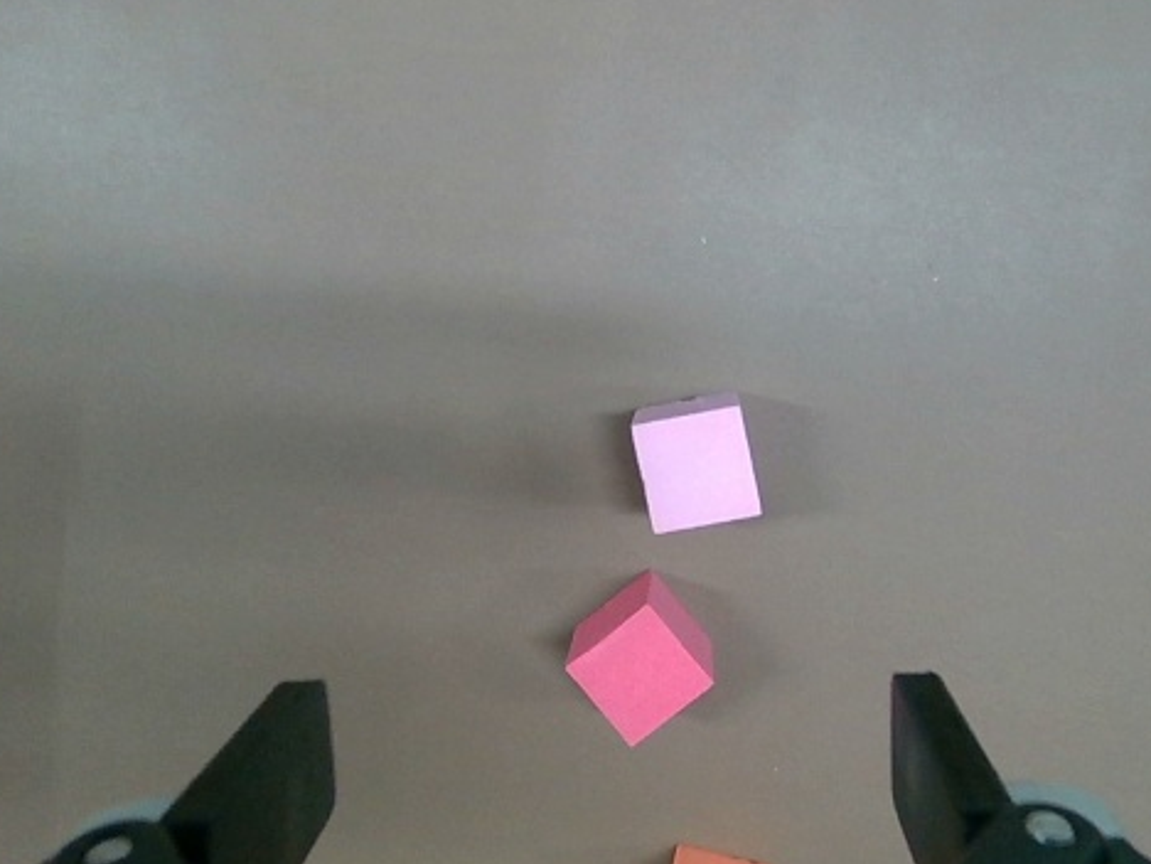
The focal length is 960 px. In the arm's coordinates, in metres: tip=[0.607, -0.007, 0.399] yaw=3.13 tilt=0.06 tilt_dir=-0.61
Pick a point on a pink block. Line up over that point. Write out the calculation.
Pink block: pixel (697, 461)
Going straight down, the gripper lands at: (684, 385)
Error right in the picture ≈ 0.008 m
Error up in the picture ≈ -0.033 m
Picture right, in the arm's axes = (cos(yaw), sin(yaw)) = (cos(3.13), sin(3.13)) = (-1.000, 0.012)
Picture up, in the arm's axes = (-sin(yaw), cos(yaw)) = (-0.012, -1.000)
Move = error right × picture right + error up × picture up = 0.008 × (-1.000, 0.012) + (-0.033) × (-0.012, -1.000) = (-0.008, 0.033) m
Target = tip + move = (0.607, -0.007) + (-0.008, 0.033) = (0.599, 0.026) m
Length of the move = √((-0.008)² + 0.033²) = 0.034 m
Lined up before the move (within 0.02 m)? 0.034 ≥ 0.02, so no
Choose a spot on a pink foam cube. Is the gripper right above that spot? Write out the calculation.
Pink foam cube: pixel (640, 656)
Going straight down, the gripper lands at: (684, 385)
Error right in the picture ≈ -0.023 m
Error up in the picture ≈ -0.140 m
Picture right, in the arm's axes = (cos(yaw), sin(yaw)) = (cos(3.13), sin(3.13)) = (-1.000, 0.012)
Picture up, in the arm's axes = (-sin(yaw), cos(yaw)) = (-0.012, -1.000)
Move = error right × picture right + error up × picture up = -0.023 × (-1.000, 0.012) + (-0.140) × (-0.012, -1.000) = (0.025, 0.140) m
Target = tip + move = (0.607, -0.007) + (0.025, 0.140) = (0.632, 0.133) m
Length of the move = √(0.025² + 0.140²) = 0.142 m
Lined up (within 0.02 m)? 0.142 ≥ 0.02, so no
